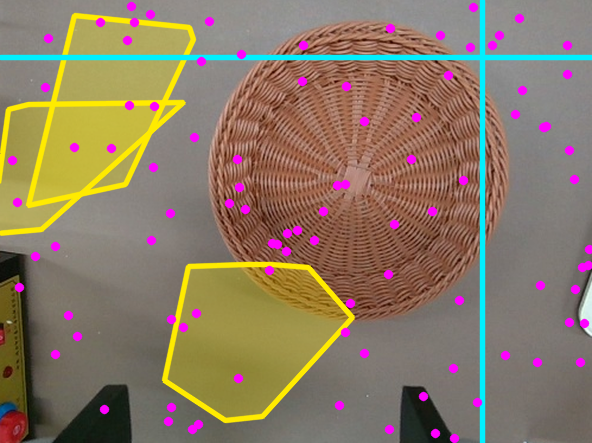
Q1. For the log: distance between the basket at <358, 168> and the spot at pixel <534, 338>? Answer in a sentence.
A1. Measured in 3D, the distance from the basket at <358, 168> to the spot at pixel <534, 338> is 11.3 in.

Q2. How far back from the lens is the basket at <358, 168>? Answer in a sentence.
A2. Looking through the camera, the basket at <358, 168> is about 19.4 in away.

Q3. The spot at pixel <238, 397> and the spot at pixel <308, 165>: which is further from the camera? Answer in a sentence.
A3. Of the spot at pixel <238, 397> and the spot at pixel <308, 165>, the camera is farther from the spot at pixel <238, 397>.

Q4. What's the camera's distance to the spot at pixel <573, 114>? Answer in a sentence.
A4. Looking through the camera, the spot at pixel <573, 114> is about 18.5 in away.

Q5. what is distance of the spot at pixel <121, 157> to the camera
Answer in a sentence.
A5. The spot at pixel <121, 157> has a depth from the camera of 20.9 in.

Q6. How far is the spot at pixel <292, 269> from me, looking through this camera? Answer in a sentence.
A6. From the lens, the spot at pixel <292, 269> is about 20.0 in away.

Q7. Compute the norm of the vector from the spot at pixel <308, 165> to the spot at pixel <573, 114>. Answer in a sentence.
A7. As the crow flies, the spot at pixel <308, 165> to the spot at pixel <573, 114> is 10.9 in.

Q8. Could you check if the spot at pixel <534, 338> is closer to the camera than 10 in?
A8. no

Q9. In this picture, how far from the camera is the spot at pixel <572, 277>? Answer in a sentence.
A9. The spot at pixel <572, 277> has a depth from the camera of 19.9 in.

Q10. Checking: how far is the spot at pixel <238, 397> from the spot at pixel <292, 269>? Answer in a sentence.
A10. The spot at pixel <292, 269> lies at a distance from the spot at pixel <238, 397> of about 7.9 in.

